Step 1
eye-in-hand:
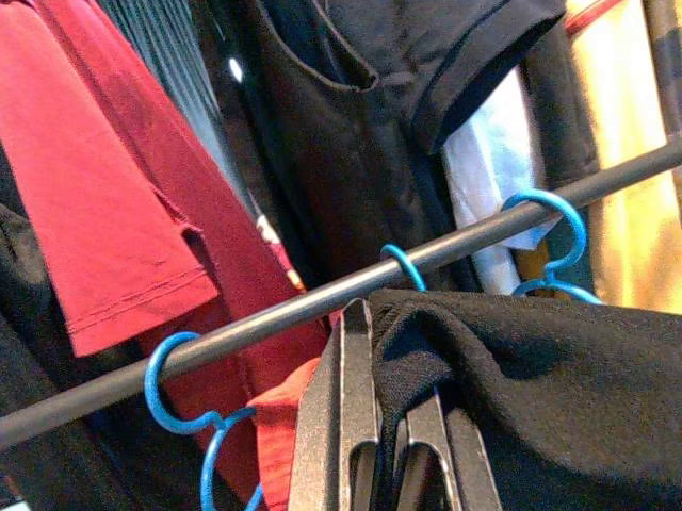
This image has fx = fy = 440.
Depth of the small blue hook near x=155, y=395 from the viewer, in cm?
21.0
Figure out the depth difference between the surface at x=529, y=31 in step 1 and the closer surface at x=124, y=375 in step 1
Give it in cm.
4.9
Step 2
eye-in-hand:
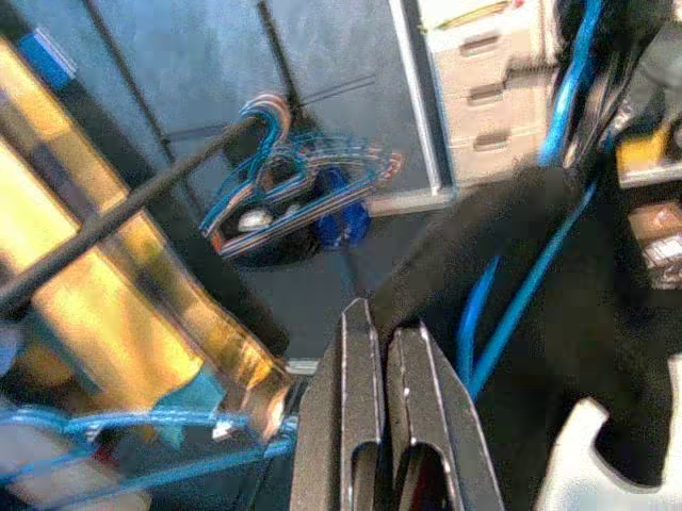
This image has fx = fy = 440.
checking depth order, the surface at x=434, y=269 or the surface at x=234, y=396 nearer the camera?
surface at x=434, y=269
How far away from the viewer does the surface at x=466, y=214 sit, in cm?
11.2
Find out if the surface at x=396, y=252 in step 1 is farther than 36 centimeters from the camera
No.
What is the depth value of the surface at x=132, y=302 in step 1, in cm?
25.9
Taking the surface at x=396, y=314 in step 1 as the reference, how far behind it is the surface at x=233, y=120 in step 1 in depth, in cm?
37.2
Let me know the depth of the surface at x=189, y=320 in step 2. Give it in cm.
45.1
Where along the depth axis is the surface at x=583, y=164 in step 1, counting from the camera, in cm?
30.9
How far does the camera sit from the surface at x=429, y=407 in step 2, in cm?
7.0
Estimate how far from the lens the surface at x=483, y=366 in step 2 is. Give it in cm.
12.2
